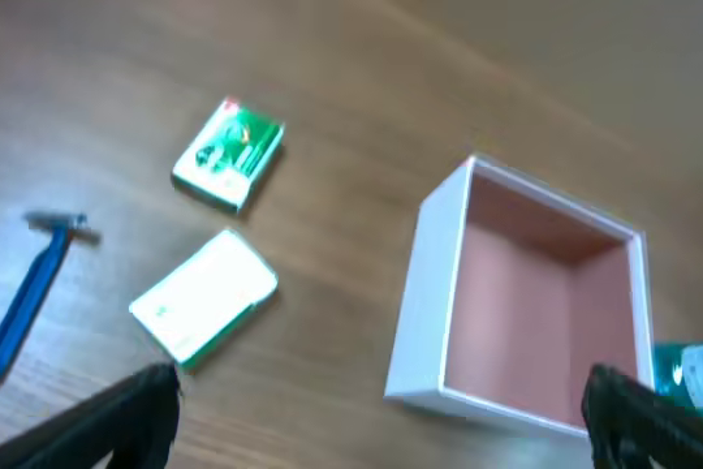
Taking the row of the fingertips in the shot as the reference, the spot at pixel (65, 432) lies below it.
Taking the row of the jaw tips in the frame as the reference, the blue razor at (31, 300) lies above it.
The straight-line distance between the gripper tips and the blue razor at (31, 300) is 0.289 metres.
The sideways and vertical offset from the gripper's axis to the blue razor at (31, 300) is 0.229 metres left and 0.086 metres down.
